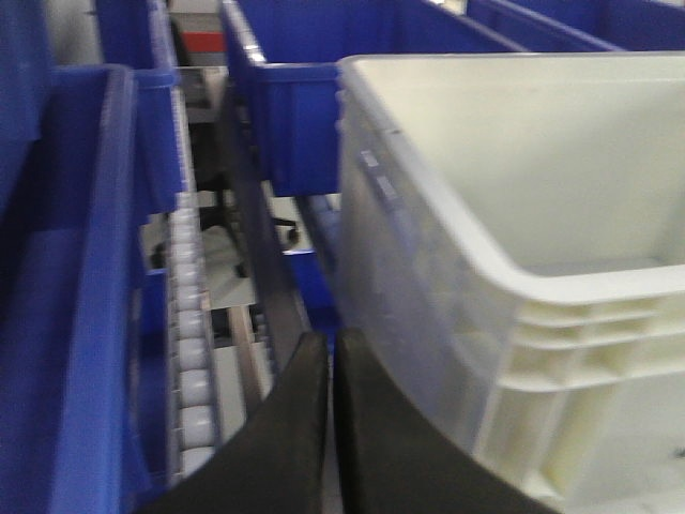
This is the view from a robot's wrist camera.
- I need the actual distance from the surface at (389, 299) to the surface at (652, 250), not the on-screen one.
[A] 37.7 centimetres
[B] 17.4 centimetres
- A
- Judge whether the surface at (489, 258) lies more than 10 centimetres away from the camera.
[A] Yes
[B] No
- A
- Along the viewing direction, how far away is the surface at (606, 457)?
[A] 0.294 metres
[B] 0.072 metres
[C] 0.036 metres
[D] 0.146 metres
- A
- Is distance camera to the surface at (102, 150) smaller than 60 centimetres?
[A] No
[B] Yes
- B
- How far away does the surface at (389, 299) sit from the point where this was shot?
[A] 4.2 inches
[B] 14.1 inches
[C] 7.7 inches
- B
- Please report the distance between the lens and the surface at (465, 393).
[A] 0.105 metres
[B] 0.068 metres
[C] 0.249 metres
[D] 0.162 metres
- C
